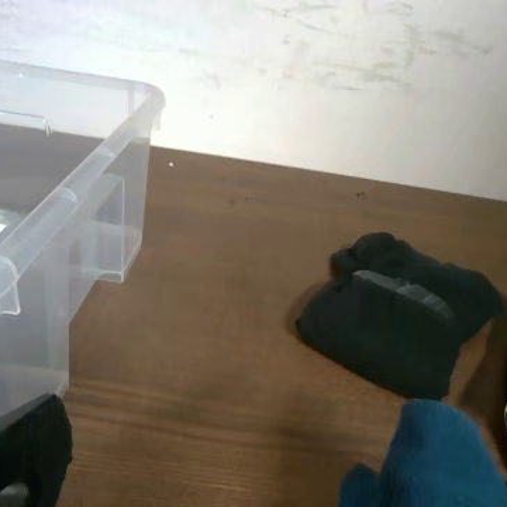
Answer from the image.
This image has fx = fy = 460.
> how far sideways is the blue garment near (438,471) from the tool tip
2.1 in to the right
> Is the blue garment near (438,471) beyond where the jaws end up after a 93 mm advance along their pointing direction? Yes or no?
no
